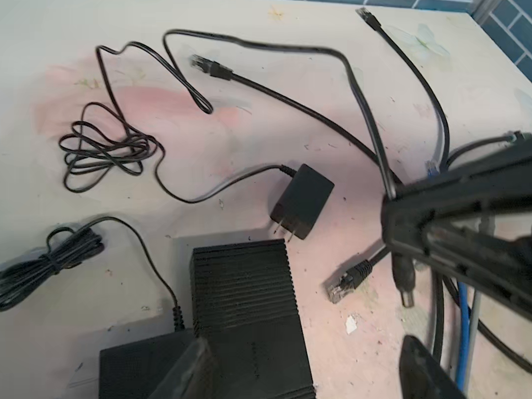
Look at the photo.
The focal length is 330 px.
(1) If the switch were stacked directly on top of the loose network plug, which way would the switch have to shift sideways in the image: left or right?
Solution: Right
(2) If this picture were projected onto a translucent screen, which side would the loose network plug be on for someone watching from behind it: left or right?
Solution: Left
